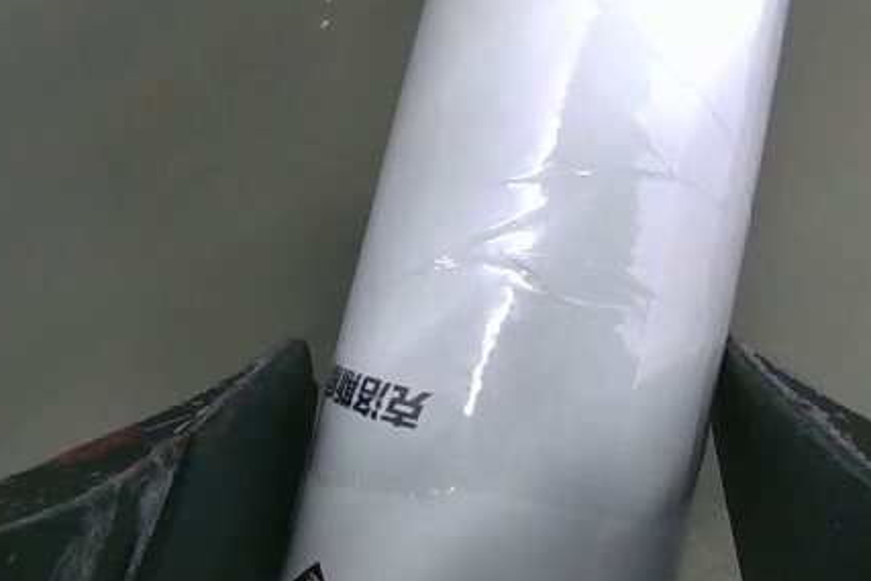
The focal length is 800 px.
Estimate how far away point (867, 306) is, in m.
0.18
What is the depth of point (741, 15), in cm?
12.8
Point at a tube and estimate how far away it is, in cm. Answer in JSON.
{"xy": [574, 263], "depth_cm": 11.4}
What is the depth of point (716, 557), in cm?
17.3
